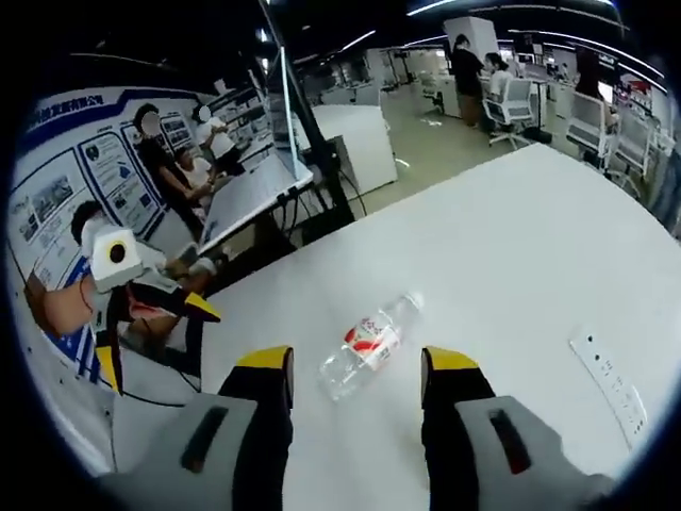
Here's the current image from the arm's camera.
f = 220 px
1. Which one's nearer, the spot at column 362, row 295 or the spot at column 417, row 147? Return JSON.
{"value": "spot at column 362, row 295"}
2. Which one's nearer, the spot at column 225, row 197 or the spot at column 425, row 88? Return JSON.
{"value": "spot at column 225, row 197"}
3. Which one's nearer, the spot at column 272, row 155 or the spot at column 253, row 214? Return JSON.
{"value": "spot at column 253, row 214"}
